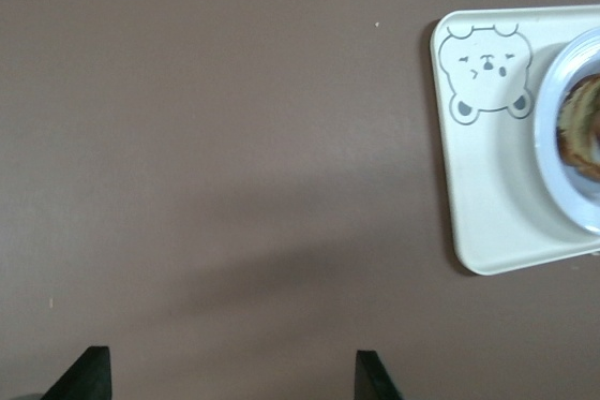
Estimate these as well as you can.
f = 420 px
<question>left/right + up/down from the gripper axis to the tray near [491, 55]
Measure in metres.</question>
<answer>Right 0.25 metres, up 0.21 metres</answer>
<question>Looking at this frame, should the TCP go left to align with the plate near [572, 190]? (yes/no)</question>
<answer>No</answer>
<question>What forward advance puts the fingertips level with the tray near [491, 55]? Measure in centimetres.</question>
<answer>29 centimetres</answer>
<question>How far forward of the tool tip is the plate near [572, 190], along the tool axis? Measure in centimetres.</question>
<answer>26 centimetres</answer>
